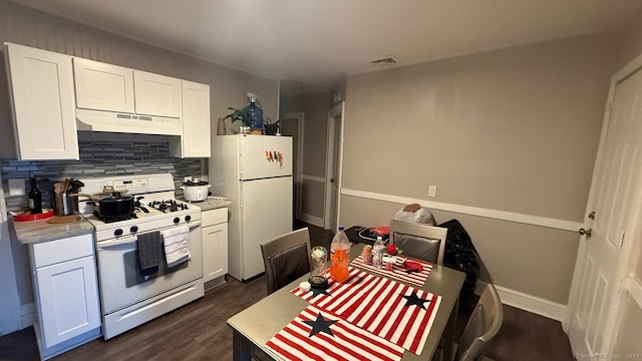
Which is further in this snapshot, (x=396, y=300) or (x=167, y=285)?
(x=167, y=285)

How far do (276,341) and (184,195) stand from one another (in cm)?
221

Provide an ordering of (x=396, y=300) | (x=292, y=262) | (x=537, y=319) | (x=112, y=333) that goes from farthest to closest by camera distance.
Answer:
1. (x=537, y=319)
2. (x=112, y=333)
3. (x=292, y=262)
4. (x=396, y=300)

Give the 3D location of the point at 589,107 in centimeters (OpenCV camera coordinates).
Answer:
(212, -58, 204)

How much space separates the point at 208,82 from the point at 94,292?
2.21 m

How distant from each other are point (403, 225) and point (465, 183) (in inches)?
42.9

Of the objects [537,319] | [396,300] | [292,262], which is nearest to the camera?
[396,300]

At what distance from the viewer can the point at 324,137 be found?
174 inches

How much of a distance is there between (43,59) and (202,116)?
3.64 ft

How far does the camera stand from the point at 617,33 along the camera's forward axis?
1.92m

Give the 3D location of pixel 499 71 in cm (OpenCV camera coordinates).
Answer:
(162, -99, 235)

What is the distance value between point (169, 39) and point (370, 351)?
287 cm

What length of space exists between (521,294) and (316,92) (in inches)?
149

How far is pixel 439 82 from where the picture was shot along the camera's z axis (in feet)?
8.69

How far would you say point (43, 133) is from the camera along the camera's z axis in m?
1.79

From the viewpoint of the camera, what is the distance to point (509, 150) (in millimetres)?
2363

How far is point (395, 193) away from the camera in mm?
3041

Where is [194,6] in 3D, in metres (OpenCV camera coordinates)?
(-0.87, -1.20, 1.78)

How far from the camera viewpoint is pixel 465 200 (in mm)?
2609

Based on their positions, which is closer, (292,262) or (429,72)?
(292,262)

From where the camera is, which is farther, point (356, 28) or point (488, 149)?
point (488, 149)

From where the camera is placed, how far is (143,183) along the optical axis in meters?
2.40

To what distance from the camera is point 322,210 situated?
462 centimetres
